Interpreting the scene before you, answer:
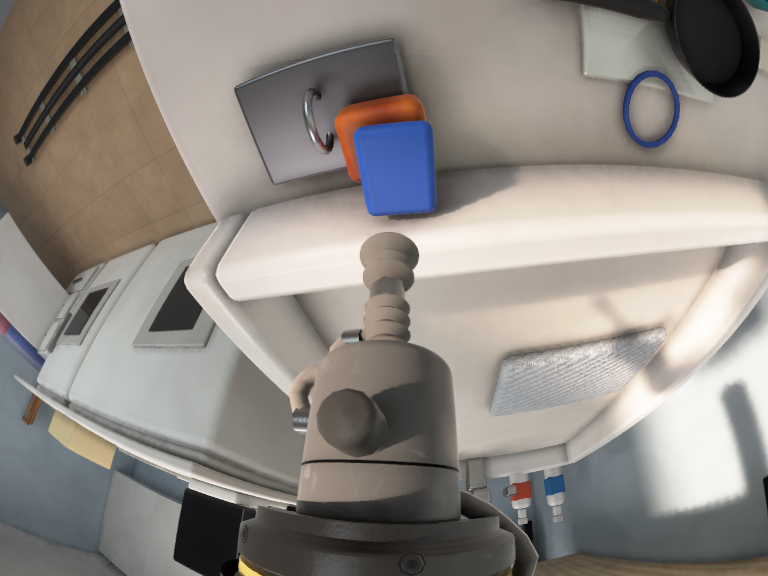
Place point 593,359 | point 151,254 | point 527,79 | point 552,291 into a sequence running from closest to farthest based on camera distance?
1. point 527,79
2. point 552,291
3. point 593,359
4. point 151,254

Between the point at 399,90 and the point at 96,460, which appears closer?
the point at 399,90

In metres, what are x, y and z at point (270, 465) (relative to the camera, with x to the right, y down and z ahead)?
(-0.339, 0.530, 0.739)

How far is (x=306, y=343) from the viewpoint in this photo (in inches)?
14.55

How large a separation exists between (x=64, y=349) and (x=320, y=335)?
1.754 meters

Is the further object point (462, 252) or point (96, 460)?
point (96, 460)

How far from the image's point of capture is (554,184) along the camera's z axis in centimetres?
19.2

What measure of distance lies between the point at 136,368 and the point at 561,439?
1.544m

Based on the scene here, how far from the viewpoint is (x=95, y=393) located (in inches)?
26.82

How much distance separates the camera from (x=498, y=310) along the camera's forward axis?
14.05 inches

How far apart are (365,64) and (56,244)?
3.080 meters

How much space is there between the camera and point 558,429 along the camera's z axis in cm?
78.5

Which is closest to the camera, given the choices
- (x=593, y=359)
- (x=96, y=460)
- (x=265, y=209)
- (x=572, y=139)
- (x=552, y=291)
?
(x=572, y=139)

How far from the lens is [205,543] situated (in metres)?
0.668

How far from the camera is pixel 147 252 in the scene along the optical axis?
1371 mm

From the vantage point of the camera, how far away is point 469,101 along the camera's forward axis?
187mm

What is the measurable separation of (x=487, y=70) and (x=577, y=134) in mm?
95

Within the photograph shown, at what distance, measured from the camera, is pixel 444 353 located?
0.432 meters

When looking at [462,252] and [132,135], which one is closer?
[462,252]

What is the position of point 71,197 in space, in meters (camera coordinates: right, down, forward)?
(-2.091, -0.606, 1.140)

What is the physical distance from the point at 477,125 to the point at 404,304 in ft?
0.582

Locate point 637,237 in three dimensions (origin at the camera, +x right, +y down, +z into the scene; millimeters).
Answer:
(181, -36, 157)

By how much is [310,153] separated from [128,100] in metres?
1.491
